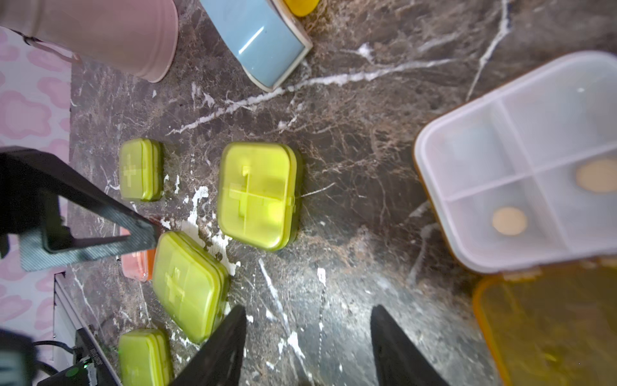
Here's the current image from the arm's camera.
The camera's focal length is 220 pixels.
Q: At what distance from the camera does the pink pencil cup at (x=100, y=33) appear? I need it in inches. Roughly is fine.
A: around 8 inches
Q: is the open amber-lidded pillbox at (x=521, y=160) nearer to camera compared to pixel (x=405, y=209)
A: yes
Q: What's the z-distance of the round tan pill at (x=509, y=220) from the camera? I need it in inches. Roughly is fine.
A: around 3 inches
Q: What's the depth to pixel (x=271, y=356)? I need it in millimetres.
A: around 176 millimetres
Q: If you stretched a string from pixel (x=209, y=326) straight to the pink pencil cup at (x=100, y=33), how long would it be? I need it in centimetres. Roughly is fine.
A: around 27 centimetres
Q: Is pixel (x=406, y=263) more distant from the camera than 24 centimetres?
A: no
